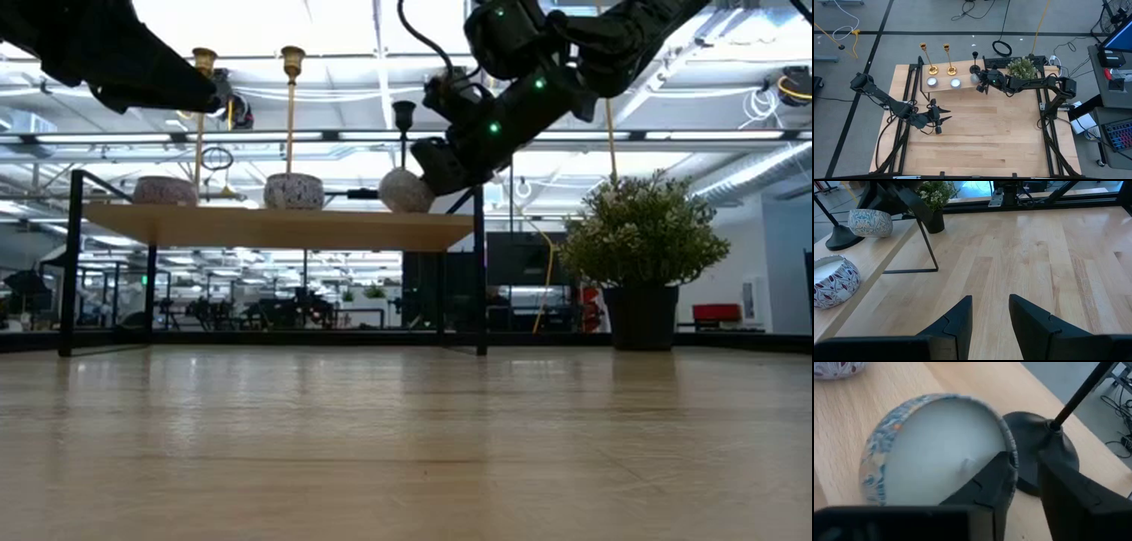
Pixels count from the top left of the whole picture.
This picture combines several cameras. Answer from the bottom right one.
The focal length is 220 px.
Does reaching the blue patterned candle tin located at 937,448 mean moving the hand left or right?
left

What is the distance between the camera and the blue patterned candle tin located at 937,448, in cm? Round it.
about 9 centimetres

